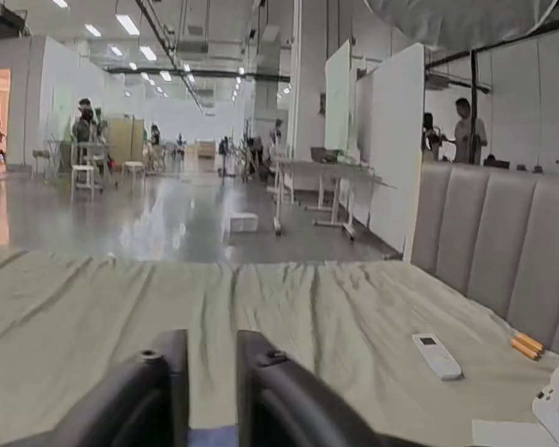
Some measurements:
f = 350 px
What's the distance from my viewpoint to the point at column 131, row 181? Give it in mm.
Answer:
The camera is separated from the point at column 131, row 181 by 5784mm.
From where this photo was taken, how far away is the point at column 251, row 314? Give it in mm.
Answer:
The z-distance from the camera to the point at column 251, row 314 is 751mm.
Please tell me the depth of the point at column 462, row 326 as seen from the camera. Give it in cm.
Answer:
The z-distance from the camera to the point at column 462, row 326 is 73.2cm.
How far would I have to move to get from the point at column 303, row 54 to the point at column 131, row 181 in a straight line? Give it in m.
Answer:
distance from the point at column 303, row 54 to the point at column 131, row 181 is roughly 3.798m
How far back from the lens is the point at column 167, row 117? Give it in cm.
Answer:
The point at column 167, row 117 sits 689.7cm from the camera.
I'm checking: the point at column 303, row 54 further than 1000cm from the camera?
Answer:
No
